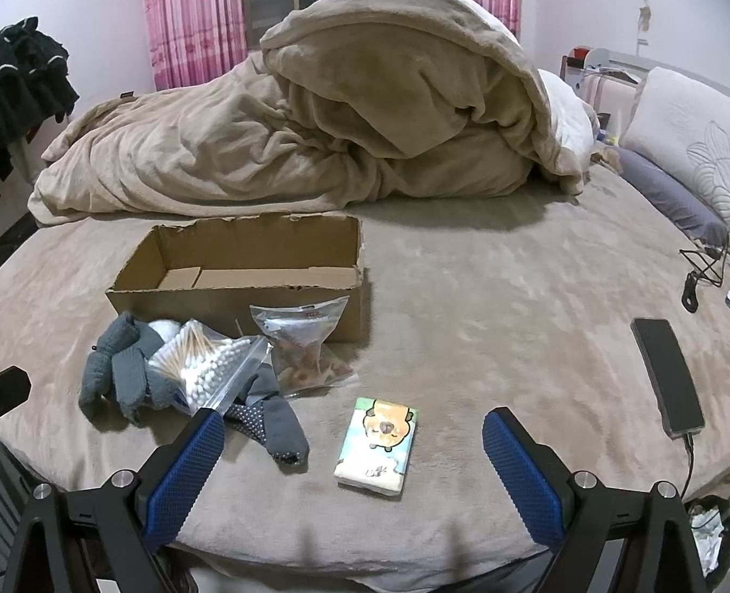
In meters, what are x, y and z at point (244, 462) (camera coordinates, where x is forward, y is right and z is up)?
(0.219, -0.092, -0.126)

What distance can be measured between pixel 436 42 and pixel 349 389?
39.1 cm

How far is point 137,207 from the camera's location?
0.507m

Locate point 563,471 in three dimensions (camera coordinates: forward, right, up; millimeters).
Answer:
(66, 53, -45)

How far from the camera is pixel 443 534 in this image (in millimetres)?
183

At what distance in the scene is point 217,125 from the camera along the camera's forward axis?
420mm

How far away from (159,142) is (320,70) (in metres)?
0.327

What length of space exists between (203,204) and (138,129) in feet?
0.873

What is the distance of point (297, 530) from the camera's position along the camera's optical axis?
0.611 ft

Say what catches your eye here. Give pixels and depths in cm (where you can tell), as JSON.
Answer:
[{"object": "cardboard box", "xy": [246, 270], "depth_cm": 38.0}, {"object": "rumpled blanket", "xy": [332, 125], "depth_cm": 43.8}, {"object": "clear snack bag", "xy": [305, 340]}, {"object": "pillow", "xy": [708, 146]}, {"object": "phone", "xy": [667, 375]}, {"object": "tissue pack", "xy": [377, 447], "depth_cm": 20.8}]

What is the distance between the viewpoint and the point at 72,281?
379 mm

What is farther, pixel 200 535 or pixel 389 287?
pixel 389 287

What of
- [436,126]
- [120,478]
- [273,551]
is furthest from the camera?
[436,126]

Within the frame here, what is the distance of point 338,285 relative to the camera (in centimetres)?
36.0

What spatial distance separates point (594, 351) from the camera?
0.290 metres

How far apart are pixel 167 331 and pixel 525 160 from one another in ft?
2.181

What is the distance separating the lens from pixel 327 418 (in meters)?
0.247

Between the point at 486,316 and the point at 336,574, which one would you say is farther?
the point at 486,316
